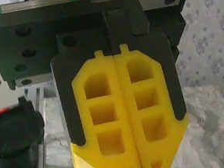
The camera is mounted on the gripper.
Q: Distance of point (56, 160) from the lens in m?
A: 0.560
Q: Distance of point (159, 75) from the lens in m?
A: 0.129
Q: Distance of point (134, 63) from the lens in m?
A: 0.130
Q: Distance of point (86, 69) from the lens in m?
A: 0.125
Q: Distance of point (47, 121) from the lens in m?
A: 0.666
